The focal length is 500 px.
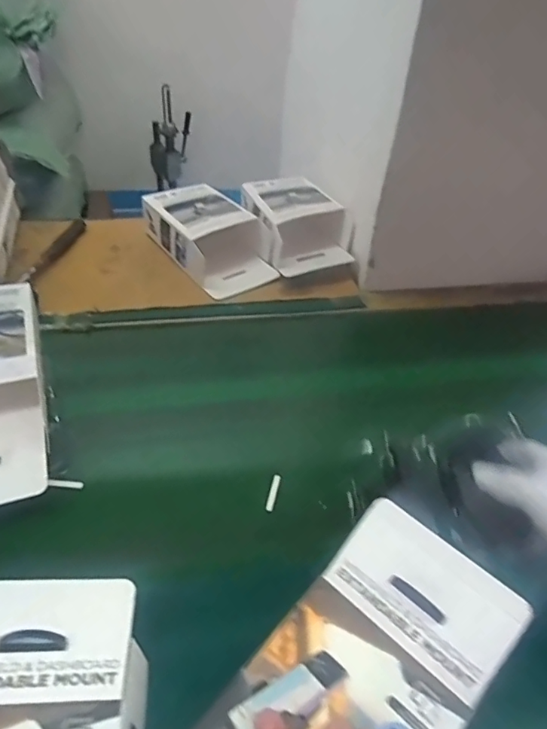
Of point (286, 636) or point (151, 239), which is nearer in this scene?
point (286, 636)

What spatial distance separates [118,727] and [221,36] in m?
2.40

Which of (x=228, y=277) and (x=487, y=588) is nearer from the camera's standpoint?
(x=487, y=588)

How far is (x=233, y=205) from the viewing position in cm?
90.4

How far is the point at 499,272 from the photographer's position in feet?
5.17

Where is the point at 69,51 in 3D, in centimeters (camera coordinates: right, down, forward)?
(-90.4, -138.9, 222.2)

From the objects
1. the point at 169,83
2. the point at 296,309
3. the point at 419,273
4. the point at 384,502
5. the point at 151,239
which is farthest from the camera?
the point at 169,83

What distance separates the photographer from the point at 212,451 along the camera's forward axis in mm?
593

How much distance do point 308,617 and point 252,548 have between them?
14.1 cm

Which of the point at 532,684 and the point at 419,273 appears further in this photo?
the point at 419,273

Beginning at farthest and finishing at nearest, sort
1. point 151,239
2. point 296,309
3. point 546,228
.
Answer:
point 546,228 > point 151,239 > point 296,309

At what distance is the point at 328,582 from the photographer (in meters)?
0.40

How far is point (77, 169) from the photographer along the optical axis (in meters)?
2.55

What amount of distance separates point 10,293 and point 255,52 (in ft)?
6.49

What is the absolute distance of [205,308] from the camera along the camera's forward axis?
789mm

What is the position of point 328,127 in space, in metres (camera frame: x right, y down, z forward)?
(0.119, -0.509, 1.075)

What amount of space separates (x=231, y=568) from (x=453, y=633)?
0.22m

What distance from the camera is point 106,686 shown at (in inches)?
13.39

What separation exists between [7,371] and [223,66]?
2169 mm

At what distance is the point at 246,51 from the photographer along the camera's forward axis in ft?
6.95

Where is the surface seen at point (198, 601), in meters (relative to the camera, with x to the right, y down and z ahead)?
(-0.071, 0.225, 0.475)

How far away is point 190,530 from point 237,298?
40.6 cm

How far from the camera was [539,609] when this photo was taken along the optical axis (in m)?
0.47
